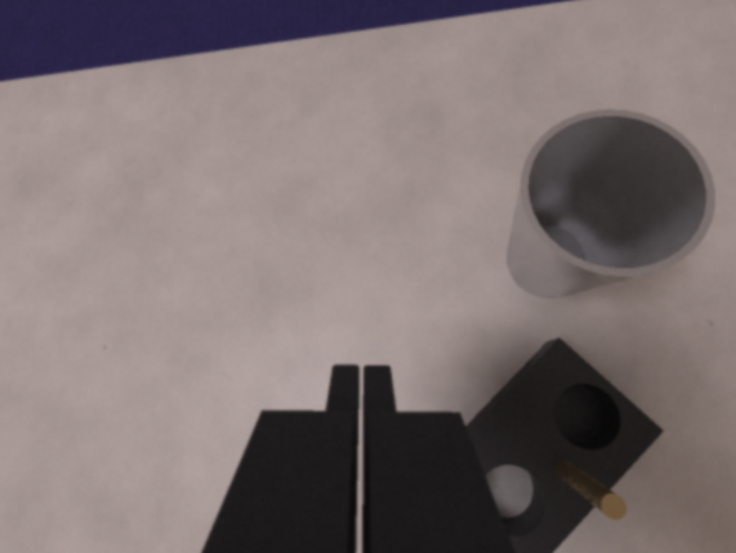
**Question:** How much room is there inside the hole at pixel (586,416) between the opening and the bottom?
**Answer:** 2.4 centimetres.

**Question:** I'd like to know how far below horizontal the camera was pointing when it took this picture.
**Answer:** 75°.

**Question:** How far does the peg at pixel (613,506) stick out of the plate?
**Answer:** 6.4 centimetres.

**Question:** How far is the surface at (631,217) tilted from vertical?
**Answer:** 5°.

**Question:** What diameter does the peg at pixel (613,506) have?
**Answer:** 0.8 centimetres.

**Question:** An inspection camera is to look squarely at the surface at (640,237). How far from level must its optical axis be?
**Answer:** 5°.

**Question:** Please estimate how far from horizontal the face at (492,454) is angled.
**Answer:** 0°.

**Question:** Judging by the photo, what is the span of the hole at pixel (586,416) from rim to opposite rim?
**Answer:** 3.1 centimetres.

